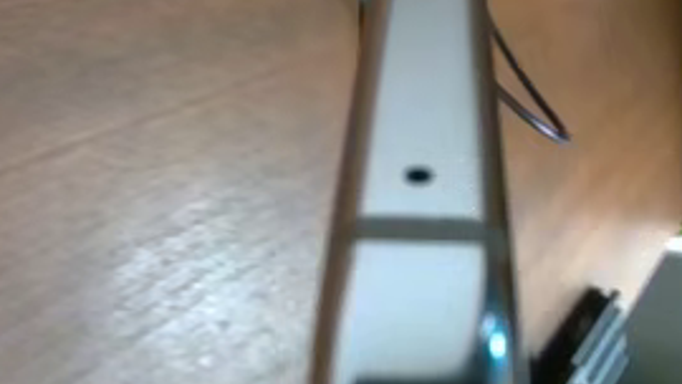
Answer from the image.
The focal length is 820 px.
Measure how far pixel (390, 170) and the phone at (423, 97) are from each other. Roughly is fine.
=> Straight line: 0.01 m.
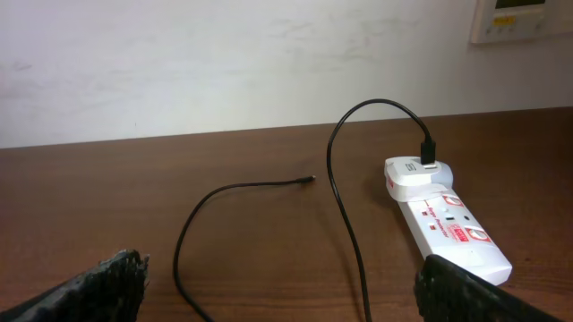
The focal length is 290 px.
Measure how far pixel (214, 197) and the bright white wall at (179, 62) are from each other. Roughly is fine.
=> Straight line: 0.30 m.
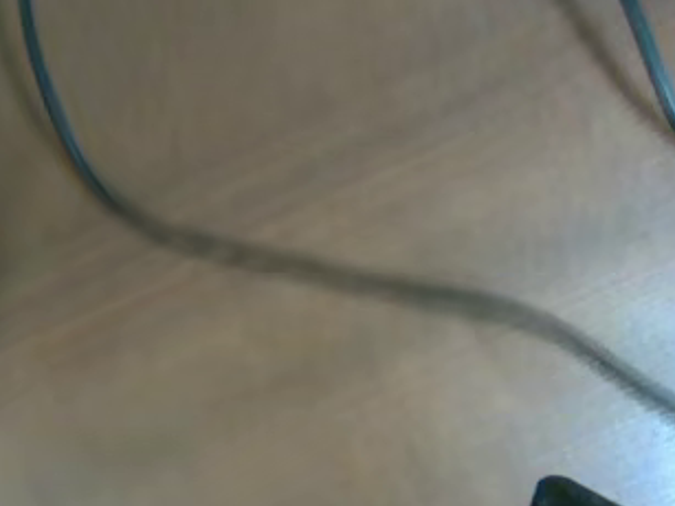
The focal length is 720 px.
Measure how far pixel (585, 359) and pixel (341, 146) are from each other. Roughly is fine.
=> Straight line: 0.12 m.
